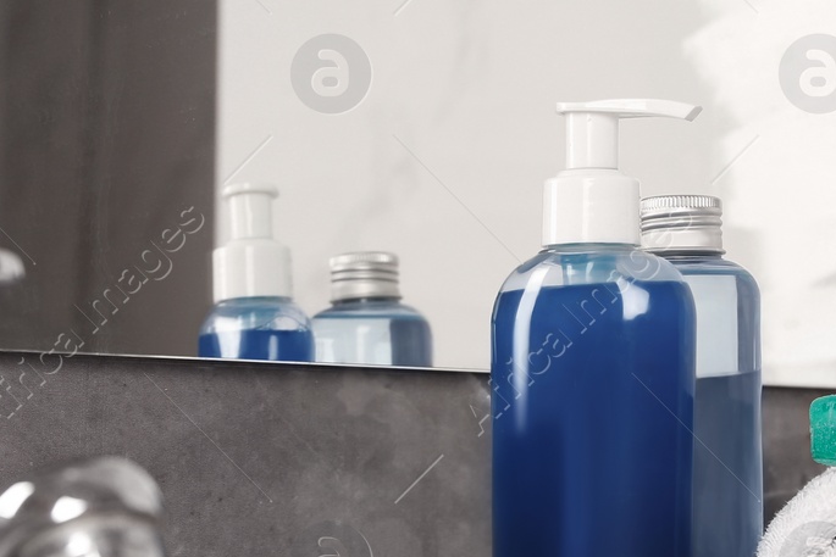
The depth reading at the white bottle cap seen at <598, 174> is 55.5 cm.
